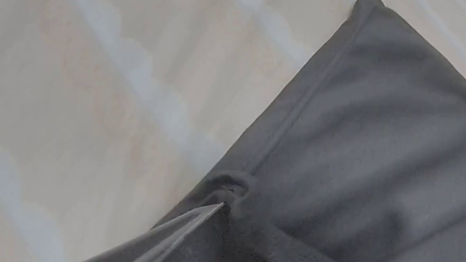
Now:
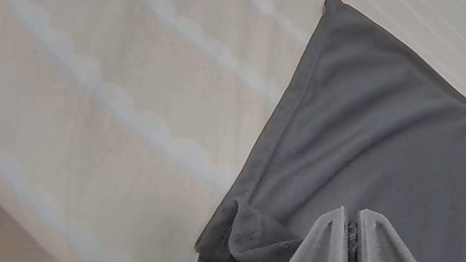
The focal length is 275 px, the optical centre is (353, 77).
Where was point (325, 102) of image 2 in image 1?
[302, 178]
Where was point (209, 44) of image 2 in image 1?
[123, 47]
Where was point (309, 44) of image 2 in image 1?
[308, 66]
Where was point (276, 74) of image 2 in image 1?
[224, 115]
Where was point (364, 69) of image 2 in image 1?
[394, 121]
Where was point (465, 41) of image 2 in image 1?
out of view
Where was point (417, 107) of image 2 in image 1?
out of view
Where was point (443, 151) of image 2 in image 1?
out of view
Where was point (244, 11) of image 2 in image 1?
out of view
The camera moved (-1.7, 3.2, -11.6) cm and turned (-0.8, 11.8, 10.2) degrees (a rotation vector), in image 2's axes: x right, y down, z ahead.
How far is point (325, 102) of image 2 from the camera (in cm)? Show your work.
Match in image 1: (302, 178)
Lens distortion: too large to triangulate
Depth: about 23.8 cm
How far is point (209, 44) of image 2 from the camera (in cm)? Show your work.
Match in image 1: (123, 47)
Lens distortion: too large to triangulate
Depth: about 19.7 cm
